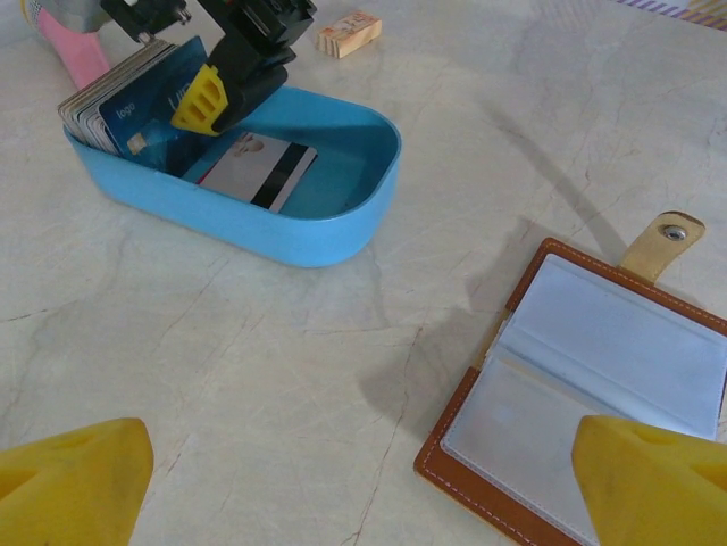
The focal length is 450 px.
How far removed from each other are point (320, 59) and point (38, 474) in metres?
0.380

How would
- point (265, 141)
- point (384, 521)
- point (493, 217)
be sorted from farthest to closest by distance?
point (265, 141) > point (493, 217) > point (384, 521)

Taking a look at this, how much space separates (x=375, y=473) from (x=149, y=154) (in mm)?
215

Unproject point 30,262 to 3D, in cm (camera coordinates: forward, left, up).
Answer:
(24.2, 17.9, 0.7)

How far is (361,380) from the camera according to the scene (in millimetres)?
208

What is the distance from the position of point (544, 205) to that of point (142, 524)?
271mm

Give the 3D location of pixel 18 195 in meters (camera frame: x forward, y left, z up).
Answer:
(0.272, 0.209, 0.049)

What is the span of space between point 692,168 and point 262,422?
0.332 m

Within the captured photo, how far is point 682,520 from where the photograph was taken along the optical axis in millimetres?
65

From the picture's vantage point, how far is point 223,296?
0.764ft

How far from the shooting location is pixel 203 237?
0.256m

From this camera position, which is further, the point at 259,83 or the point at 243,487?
the point at 259,83

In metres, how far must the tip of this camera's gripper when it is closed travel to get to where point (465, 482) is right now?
0.104

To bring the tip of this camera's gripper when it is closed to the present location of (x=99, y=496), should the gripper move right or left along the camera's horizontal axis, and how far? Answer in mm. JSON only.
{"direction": "left", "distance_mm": 46}

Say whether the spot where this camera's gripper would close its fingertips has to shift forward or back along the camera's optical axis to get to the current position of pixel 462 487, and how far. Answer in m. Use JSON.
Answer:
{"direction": "forward", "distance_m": 0.082}

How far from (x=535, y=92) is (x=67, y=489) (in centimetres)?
39.6

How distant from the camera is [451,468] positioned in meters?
0.179

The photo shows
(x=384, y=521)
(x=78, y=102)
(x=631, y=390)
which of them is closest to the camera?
(x=384, y=521)

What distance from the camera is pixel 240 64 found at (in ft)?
0.715

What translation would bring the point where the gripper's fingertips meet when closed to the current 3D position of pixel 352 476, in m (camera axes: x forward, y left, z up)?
(0.090, 0.003, -0.048)

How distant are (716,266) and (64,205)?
0.390 m

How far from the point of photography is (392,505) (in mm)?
177

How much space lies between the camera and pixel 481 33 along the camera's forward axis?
422 mm

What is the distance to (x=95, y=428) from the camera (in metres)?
0.085

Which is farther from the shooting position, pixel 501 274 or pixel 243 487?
pixel 501 274

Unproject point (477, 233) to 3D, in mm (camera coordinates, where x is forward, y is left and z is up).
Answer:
(266, -72, 24)
